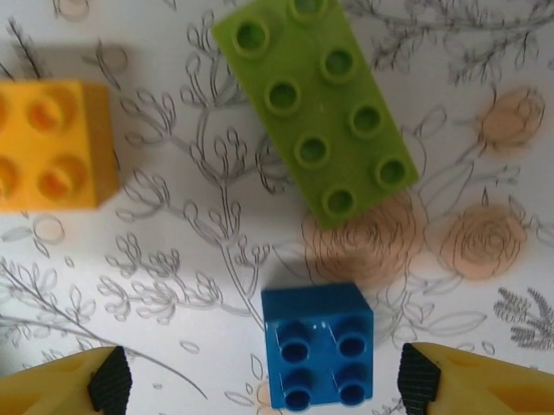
### Pulling the orange brick located at 33,139 toward the side edge of the photo it's farthest from: left or right?
right

### Is the orange brick located at 33,139 in the direction the gripper goes when it moves left in the camera image?
yes

